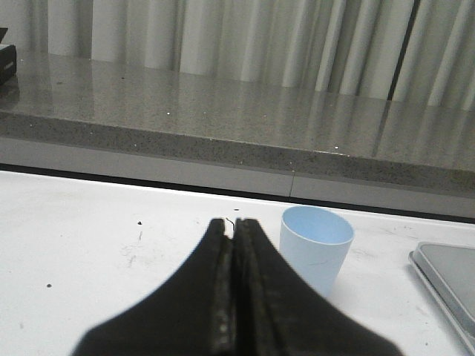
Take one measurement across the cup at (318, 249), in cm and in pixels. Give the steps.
Actual size ≈ 6.7 cm
Edges: (280, 233), (343, 260)
Size in pixels = √((343 - 280)² + (260 - 233)²) = 69 px
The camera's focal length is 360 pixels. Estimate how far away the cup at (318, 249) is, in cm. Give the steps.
Depth = focal length × actual size / size in pixels = 360 × 6.7 / 69 = 35.0 cm
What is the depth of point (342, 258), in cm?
36.6
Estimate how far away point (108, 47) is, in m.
1.101
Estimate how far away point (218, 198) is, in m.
0.586
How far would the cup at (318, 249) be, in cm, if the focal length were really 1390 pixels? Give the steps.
Depth = focal length × actual size / size in pixels = 1390 × 6.7 / 69 = 135.0 cm
